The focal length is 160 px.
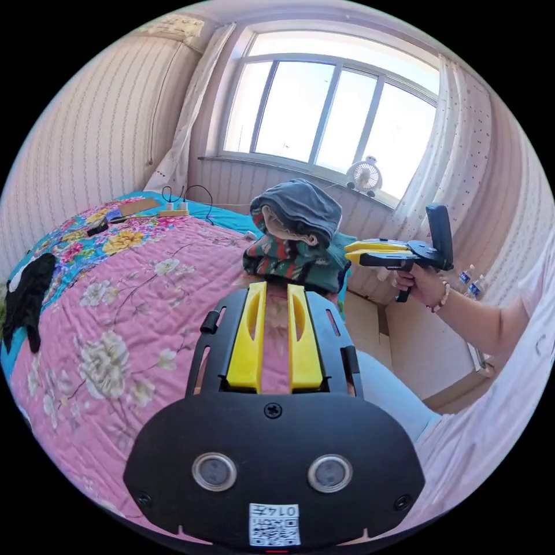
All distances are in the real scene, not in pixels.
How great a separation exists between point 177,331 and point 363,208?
1573 mm

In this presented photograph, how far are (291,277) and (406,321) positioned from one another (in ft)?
4.487

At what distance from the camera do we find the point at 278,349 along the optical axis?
1.365 ft

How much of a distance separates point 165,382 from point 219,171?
1.996m

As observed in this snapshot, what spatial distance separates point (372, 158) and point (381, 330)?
1.637 m

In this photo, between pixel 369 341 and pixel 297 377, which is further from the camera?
pixel 369 341

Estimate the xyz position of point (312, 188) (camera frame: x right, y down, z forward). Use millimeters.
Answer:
(111, -322, 495)

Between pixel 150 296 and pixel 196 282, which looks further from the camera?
pixel 196 282

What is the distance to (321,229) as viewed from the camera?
0.419 meters

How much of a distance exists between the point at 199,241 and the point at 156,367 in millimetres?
598

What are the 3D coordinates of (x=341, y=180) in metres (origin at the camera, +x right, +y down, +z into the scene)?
(0.607, -1.008, 1.340)

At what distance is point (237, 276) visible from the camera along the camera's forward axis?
0.600 meters

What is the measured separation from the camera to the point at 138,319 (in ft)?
1.174

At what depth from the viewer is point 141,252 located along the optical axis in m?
0.567

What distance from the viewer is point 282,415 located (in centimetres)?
4.4

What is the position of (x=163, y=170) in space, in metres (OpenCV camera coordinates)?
(-1.303, -1.255, 1.262)

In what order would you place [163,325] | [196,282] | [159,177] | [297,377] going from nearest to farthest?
1. [297,377]
2. [163,325]
3. [196,282]
4. [159,177]

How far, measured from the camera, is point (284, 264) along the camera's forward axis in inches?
20.27

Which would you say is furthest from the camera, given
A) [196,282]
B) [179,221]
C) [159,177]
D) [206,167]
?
[206,167]

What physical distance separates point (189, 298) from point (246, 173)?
1.560 metres

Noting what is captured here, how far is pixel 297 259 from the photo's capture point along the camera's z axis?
0.479m

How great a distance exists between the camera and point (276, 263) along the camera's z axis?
1.743 feet

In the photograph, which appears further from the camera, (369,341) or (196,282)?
(369,341)
